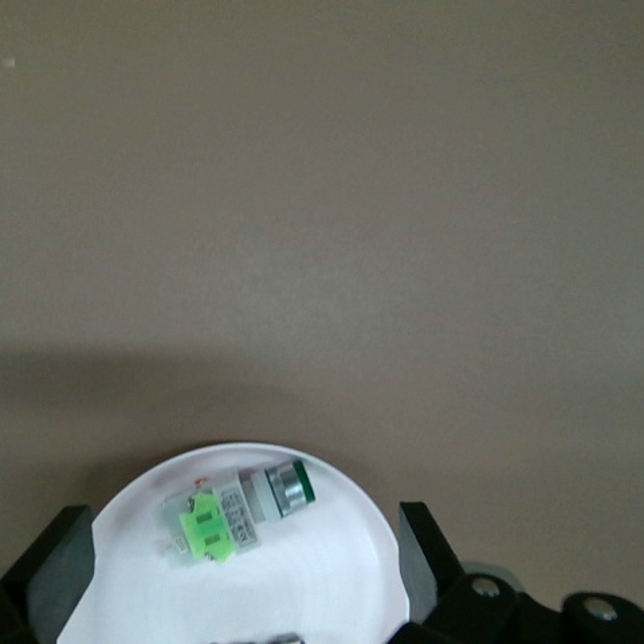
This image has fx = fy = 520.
In the gripper's own coordinates, how far up or down is the small pale round plate at pixel (322,582) from its approach axis?

down: 0.100m

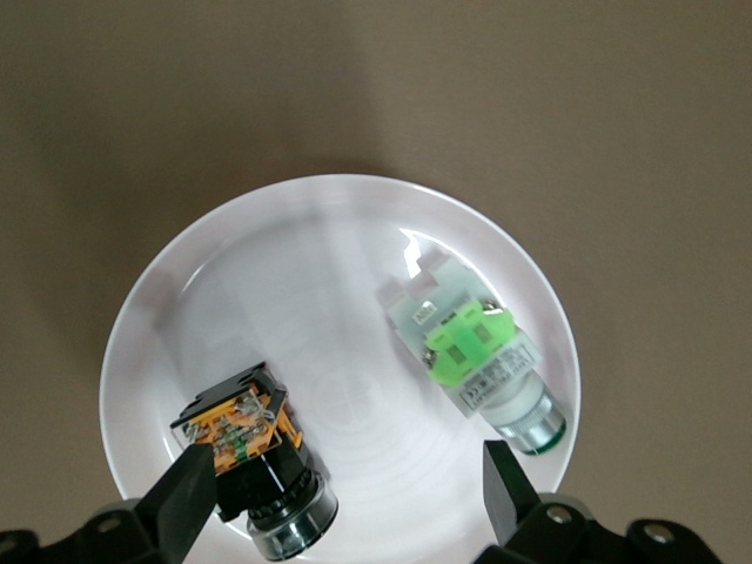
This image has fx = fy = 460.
In the gripper's own coordinates, how far up or down is the green-marked component at pixel (474,334) from its approach axis?

up: 0.042m

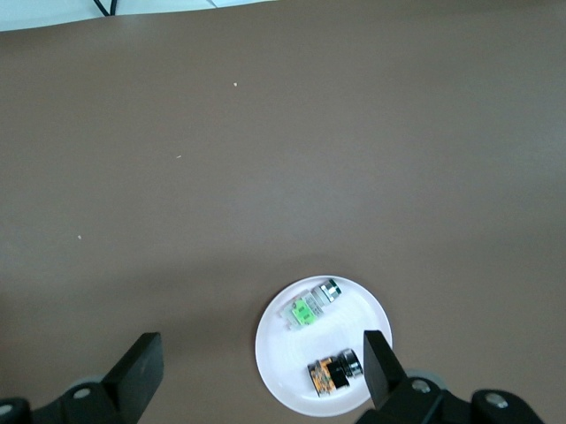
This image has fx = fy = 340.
In the gripper's own coordinates, how far up or down is the small pale round plate at pixel (286,351) from its approach axis?

down: 0.162m

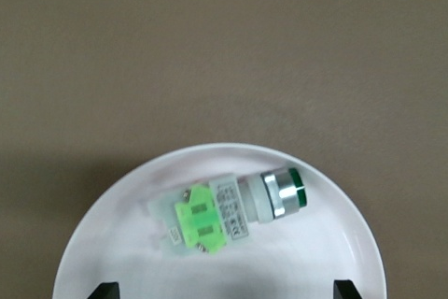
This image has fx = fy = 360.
In the gripper's own coordinates, how far up or down is the green-marked component at pixel (199,221) from its approach axis?

up: 0.023m

